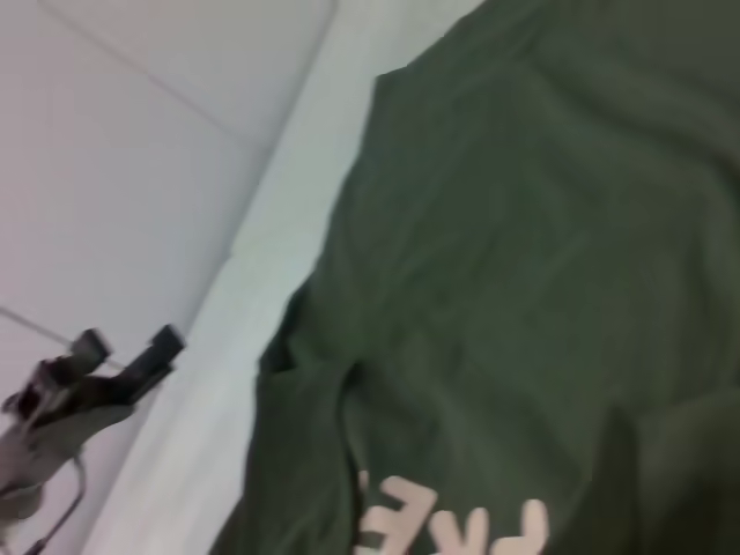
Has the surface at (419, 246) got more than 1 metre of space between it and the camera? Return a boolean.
false

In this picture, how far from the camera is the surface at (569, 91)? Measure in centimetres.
45.0 centimetres

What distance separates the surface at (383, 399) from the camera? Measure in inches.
17.1 inches

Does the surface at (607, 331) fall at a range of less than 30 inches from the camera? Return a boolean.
true

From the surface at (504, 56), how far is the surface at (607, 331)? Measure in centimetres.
31.1 centimetres

